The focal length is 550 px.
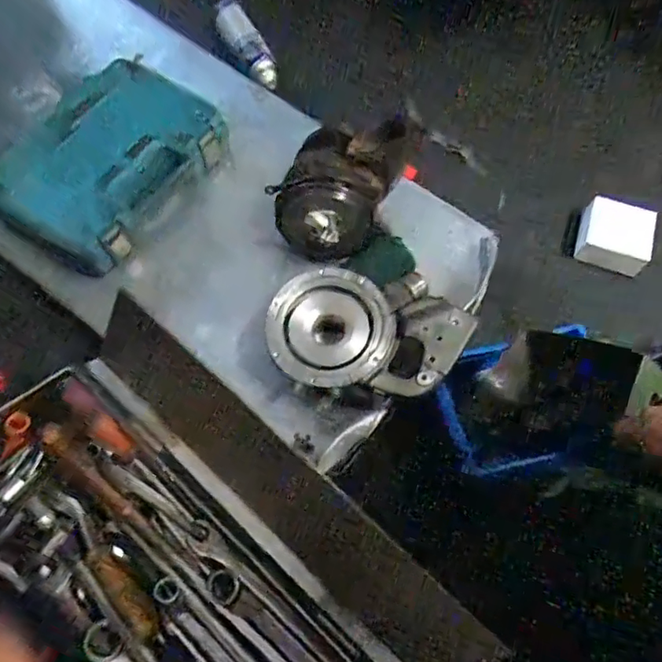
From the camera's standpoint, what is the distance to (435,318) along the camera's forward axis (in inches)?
22.18

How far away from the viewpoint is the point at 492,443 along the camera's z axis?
1.790 feet

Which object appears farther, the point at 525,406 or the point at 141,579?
the point at 525,406

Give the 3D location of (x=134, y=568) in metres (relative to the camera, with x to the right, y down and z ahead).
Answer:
(-0.170, 0.207, 0.476)

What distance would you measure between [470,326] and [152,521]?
357mm

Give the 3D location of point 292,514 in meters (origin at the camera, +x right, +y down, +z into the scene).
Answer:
(-0.037, 0.176, 0.526)

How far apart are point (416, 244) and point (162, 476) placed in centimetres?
40.0

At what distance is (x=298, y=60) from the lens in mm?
766

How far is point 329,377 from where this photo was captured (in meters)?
0.558

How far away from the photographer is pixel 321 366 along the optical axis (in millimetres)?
573

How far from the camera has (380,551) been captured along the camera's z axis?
50.7 centimetres

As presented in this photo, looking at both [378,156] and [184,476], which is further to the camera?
[378,156]

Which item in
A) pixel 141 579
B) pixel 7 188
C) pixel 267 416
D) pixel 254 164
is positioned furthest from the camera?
pixel 254 164

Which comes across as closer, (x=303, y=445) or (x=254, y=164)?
(x=303, y=445)

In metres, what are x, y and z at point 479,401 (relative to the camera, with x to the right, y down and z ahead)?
(0.152, 0.072, 0.562)

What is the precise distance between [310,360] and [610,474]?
0.994 ft

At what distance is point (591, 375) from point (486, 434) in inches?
4.63

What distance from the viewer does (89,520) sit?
0.495 meters

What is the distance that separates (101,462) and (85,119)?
44.6cm

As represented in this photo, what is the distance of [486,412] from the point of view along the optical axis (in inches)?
21.89

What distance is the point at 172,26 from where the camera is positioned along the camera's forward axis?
31.81 inches

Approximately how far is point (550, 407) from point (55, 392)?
0.484 metres

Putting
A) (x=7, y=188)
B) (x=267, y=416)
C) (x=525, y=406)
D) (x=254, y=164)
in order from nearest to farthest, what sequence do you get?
(x=525, y=406) → (x=267, y=416) → (x=7, y=188) → (x=254, y=164)
